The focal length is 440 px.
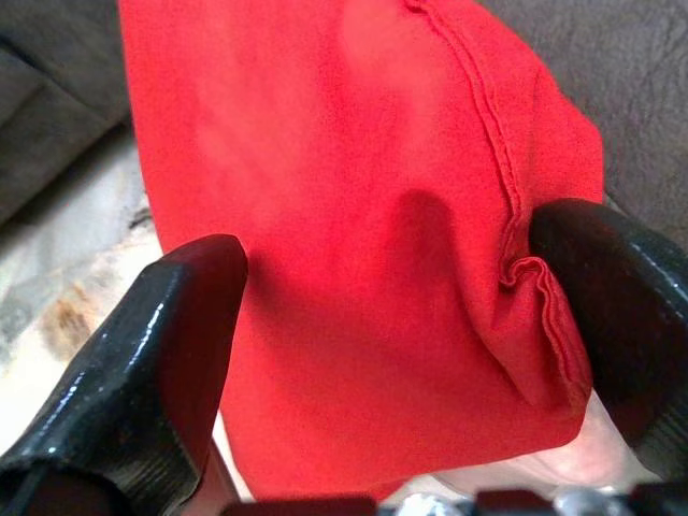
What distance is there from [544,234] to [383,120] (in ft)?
0.128

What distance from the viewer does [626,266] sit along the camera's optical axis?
0.223ft

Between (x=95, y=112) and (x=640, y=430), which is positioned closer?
(x=640, y=430)

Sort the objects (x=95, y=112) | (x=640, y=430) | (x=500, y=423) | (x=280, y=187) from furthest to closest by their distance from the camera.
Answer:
(x=95, y=112) > (x=280, y=187) > (x=500, y=423) > (x=640, y=430)

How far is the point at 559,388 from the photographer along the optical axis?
8.0 cm

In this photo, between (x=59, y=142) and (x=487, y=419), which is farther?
(x=59, y=142)

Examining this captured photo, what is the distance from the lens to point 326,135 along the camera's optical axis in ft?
0.337

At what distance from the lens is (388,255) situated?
0.088 meters

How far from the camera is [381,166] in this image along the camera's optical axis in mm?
90

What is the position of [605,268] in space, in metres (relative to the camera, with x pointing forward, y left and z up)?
(0.071, -0.043, -0.002)

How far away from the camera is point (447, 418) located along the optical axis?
95mm

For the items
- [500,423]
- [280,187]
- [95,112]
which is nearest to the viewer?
[500,423]

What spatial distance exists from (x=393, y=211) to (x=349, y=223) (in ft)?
0.040

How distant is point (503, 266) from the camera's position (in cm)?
8.1

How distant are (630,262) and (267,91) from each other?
3.72 inches

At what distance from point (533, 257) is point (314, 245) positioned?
4.6 cm

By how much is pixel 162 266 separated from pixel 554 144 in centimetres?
7.8

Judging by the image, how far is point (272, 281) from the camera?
105mm

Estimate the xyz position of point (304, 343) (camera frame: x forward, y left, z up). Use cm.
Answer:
(10.4, 0.9, -2.1)

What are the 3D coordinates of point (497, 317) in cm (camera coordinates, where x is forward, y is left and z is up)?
(7.9, -2.8, -1.2)

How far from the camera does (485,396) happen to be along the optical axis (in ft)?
0.293

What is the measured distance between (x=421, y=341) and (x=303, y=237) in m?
0.036

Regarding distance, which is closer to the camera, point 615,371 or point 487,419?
point 615,371
